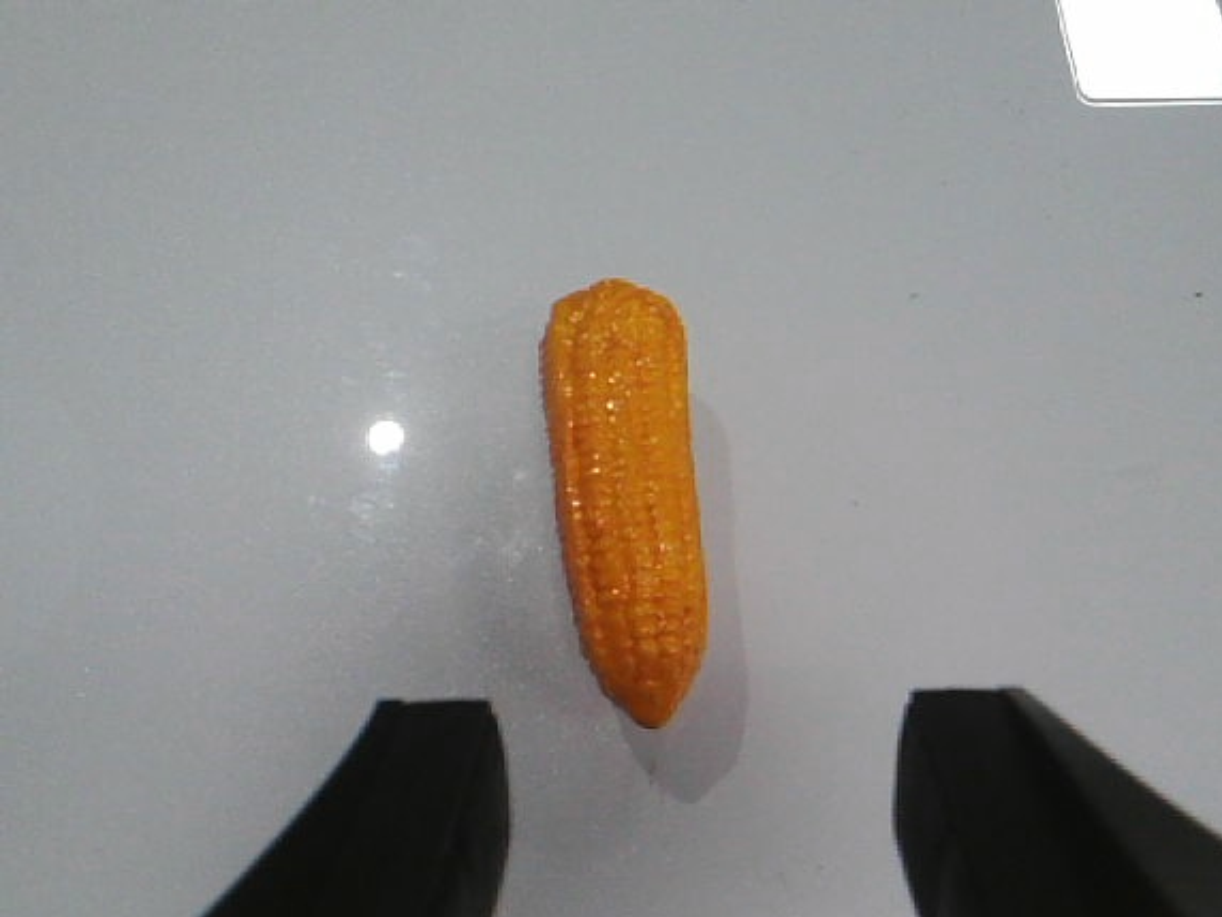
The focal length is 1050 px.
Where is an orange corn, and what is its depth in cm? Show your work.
Pixel: (624, 496)
Opposite edges: (607, 281), (649, 728)
Size in the image = sqrt((649 - 607)^2 + (728 - 281)^2) = 449 px
Physical size: about 13.4 cm
Depth = focal length * physical size / size in the image = 1050 * 13.4 / 449 = 31.3 cm
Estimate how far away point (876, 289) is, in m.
0.372
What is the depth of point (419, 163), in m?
0.396
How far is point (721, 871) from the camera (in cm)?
28.8
